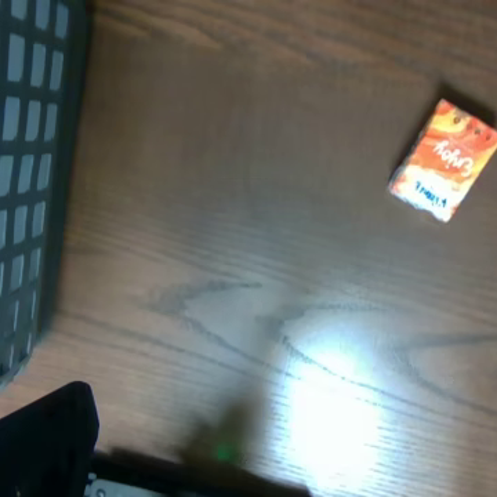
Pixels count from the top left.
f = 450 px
Reaching the orange box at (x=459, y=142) means the fingers travel 4.1 inches right, 0.0 inches up and 9.6 inches forward.
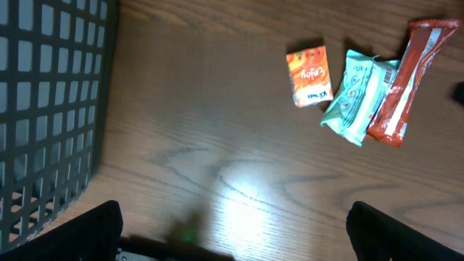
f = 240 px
Reaching the package at (x=308, y=65) means the fingers travel 3.9 inches right, 0.5 inches up and 9.8 inches forward.
